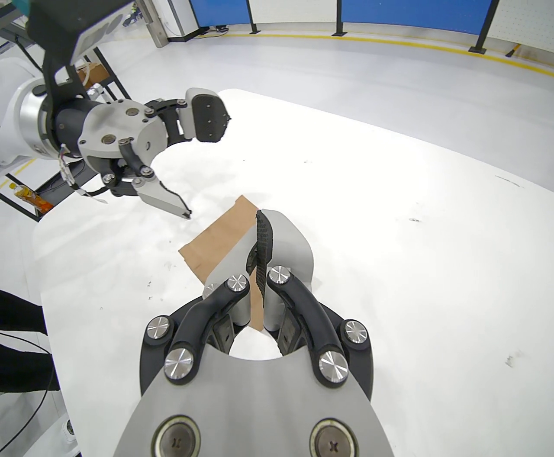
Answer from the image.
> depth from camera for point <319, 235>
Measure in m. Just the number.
0.27
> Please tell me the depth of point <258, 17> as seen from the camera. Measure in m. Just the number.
2.73
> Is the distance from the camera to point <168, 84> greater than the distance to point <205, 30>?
no
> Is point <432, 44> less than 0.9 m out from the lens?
no
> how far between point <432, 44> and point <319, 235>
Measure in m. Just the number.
2.82
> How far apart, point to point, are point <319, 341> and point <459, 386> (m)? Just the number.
0.21
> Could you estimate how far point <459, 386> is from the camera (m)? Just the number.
0.16
